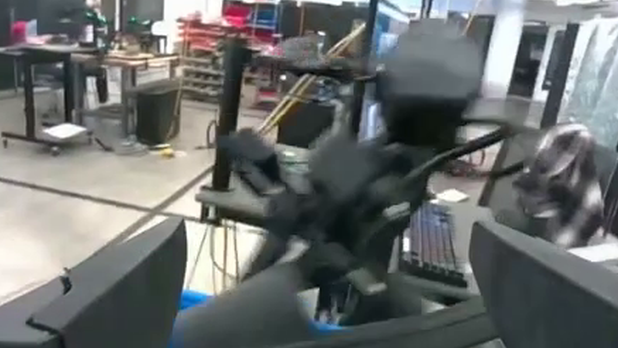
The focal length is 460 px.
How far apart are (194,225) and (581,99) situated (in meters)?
3.15

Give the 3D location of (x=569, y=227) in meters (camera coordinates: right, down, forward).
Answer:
(0.999, 0.203, 1.806)

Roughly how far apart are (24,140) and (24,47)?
2.860 ft

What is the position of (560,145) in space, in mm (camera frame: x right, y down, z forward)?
(990, -116, 1837)

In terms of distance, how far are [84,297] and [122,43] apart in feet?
16.96

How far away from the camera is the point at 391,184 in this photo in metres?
0.31

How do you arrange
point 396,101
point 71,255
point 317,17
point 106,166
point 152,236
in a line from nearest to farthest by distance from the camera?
1. point 152,236
2. point 396,101
3. point 71,255
4. point 106,166
5. point 317,17

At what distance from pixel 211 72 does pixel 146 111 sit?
1.33 meters

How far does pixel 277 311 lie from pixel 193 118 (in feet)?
17.09

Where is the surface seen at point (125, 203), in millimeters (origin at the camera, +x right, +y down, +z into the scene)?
(-1303, 204, 3187)

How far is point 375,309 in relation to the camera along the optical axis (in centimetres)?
31.3

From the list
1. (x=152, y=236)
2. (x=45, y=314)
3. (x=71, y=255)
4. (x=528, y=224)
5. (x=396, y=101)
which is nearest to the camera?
(x=45, y=314)

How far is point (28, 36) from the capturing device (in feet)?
12.65

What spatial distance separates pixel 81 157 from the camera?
3899 millimetres

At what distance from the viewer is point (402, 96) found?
284mm

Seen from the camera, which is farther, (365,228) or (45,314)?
(365,228)

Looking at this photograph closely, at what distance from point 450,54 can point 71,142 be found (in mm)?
4424

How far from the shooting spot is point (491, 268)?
0.10 meters

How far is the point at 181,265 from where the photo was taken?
0.331 ft

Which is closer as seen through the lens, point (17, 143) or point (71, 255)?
point (71, 255)

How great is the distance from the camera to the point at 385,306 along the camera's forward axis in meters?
0.31

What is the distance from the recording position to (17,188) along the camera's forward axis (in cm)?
319.1

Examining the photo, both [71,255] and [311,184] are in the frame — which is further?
[71,255]
